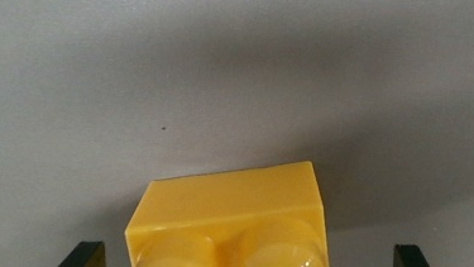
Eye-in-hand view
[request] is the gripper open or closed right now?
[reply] the gripper is open.
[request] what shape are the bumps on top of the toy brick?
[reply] they're round.
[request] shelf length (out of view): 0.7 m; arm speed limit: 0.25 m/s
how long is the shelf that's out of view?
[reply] 0.7 m
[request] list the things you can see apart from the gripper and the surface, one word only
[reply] block
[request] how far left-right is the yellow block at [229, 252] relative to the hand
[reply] 6 mm to the left
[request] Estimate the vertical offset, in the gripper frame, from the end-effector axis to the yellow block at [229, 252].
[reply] 7 mm up
